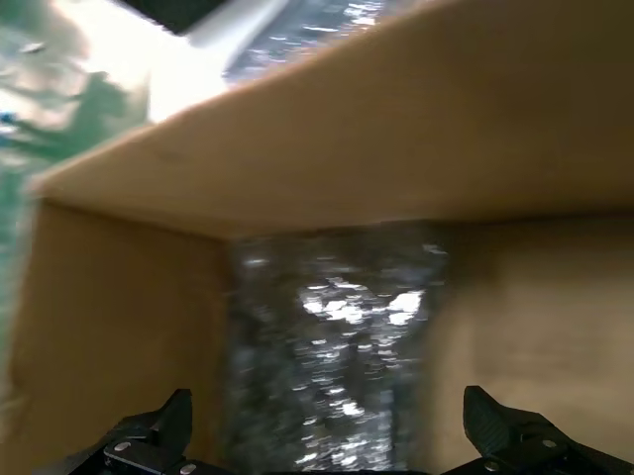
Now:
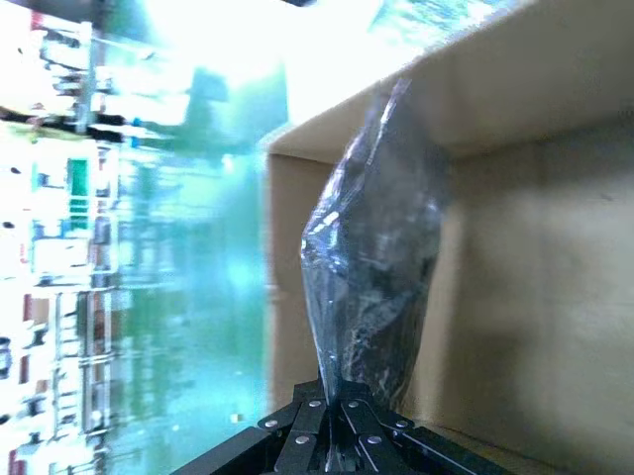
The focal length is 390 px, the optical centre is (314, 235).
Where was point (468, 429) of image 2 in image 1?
out of view
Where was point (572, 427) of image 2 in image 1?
out of view
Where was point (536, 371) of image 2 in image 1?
out of view
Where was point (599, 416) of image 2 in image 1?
out of view
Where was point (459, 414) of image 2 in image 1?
out of view
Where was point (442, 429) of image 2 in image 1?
out of view
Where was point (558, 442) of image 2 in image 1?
out of view
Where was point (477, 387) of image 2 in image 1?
out of view
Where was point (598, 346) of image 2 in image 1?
out of view
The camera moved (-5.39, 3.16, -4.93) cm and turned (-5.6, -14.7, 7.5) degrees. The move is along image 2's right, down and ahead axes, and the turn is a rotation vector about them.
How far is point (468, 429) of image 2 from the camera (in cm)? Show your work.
In image 1: out of view, so can't triangulate
Estimated depth ~ 31.3 cm
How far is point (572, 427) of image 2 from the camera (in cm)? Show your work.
In image 1: out of view, so can't triangulate
Estimated depth ~ 25.3 cm
